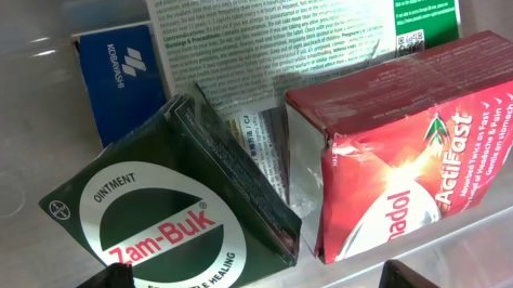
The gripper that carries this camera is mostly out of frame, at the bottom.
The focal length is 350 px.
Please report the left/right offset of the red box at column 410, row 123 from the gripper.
2.0 in right
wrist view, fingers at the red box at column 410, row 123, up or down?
up
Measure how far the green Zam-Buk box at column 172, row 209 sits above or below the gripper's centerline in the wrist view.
0.5 in up
